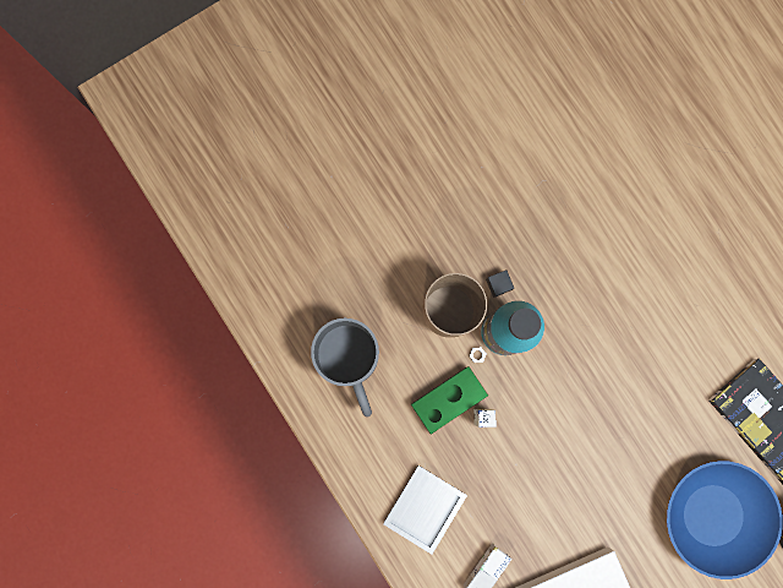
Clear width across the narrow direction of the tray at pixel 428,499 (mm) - 52 mm
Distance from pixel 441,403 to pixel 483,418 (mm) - 54 mm
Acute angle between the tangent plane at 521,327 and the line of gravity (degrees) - 89 degrees
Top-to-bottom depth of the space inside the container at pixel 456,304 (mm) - 101 mm
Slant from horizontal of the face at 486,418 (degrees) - 1 degree
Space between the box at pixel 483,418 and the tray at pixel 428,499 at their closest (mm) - 69 mm
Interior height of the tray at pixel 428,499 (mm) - 9 mm
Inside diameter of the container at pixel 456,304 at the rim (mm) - 60 mm
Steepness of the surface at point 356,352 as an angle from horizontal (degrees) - 0 degrees
